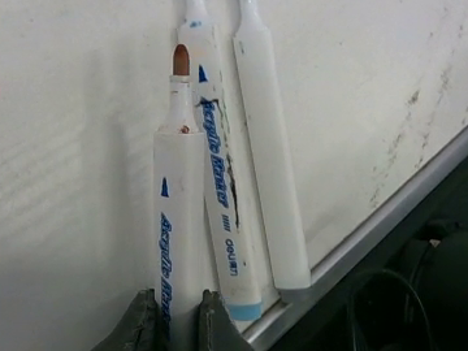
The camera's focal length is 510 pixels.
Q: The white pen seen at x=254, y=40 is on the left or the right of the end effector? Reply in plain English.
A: Relative to the gripper, the white pen seen at x=254, y=40 is on the right.
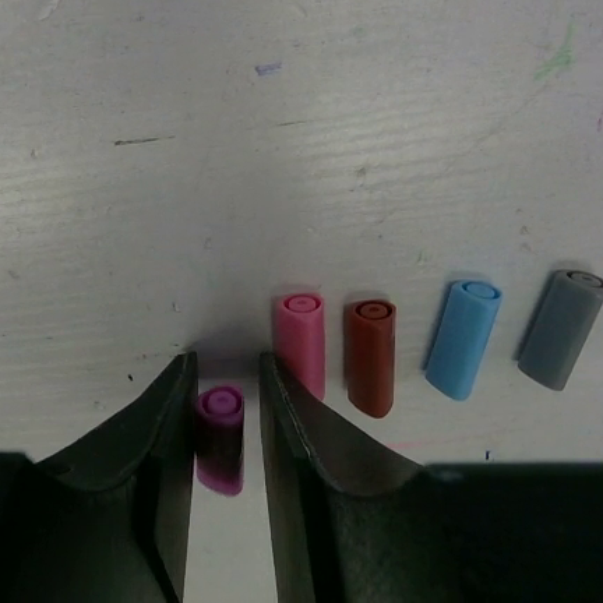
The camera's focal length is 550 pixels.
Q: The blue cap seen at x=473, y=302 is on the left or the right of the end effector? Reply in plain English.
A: Relative to the gripper, the blue cap seen at x=473, y=302 is on the right.
